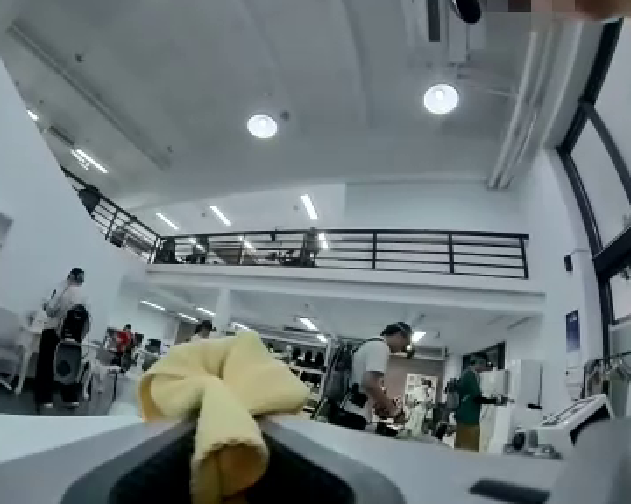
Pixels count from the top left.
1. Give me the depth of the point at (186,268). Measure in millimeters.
Approximately 5349 mm.
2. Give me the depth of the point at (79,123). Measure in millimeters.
Approximately 4846 mm.
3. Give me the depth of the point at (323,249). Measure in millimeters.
Approximately 5346 mm.
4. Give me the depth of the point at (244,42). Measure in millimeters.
Approximately 4014 mm.
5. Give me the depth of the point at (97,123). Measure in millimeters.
Approximately 4990 mm.
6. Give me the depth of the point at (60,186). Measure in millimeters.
Approximately 2415 mm.
